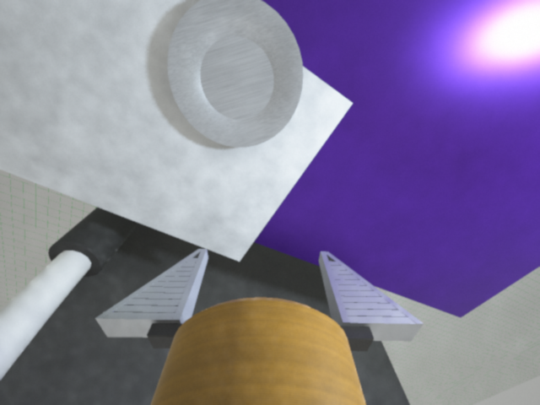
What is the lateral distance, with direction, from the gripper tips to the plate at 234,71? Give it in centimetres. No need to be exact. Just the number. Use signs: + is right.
-4

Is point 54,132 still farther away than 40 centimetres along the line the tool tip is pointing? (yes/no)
no

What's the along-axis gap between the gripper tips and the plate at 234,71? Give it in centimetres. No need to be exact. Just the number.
22

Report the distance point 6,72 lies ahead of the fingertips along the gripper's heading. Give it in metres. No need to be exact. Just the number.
0.21

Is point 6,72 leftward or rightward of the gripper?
left

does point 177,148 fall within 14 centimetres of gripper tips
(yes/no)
no

